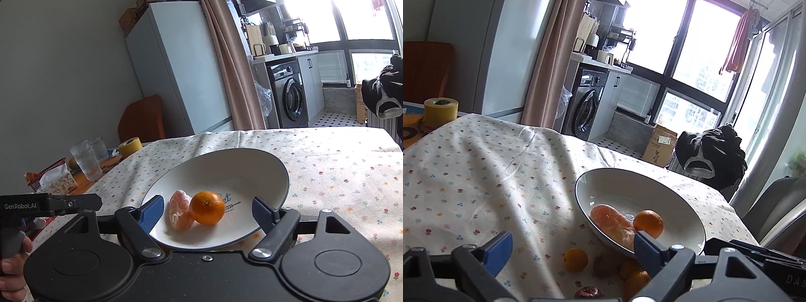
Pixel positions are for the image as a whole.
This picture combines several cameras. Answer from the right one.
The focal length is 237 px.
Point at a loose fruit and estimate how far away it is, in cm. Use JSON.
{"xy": [576, 259], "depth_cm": 23.9}
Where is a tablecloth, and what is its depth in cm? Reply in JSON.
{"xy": [466, 183], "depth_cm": 31.3}
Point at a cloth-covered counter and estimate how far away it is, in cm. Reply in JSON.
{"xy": [450, 183], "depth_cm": 30.1}
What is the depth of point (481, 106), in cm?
93.7
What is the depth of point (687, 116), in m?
2.584
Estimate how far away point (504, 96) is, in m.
1.042
